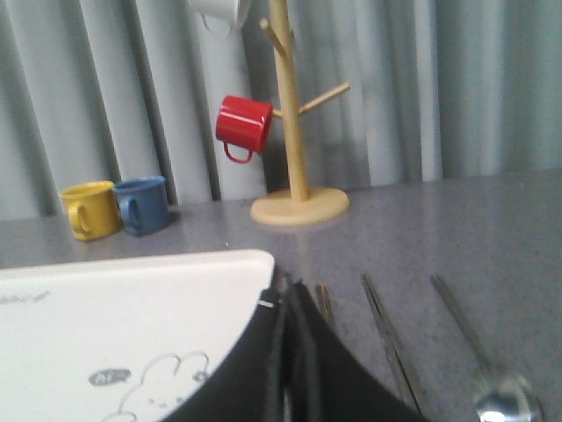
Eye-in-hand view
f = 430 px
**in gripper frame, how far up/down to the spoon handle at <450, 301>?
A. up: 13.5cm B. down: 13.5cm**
B

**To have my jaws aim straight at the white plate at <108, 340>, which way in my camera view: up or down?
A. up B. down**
B

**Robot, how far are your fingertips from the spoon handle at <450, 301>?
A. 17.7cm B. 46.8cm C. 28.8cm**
C

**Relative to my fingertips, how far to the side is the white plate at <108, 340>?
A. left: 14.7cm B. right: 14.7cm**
A

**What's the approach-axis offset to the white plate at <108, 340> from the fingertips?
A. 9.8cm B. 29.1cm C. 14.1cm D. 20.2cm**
D

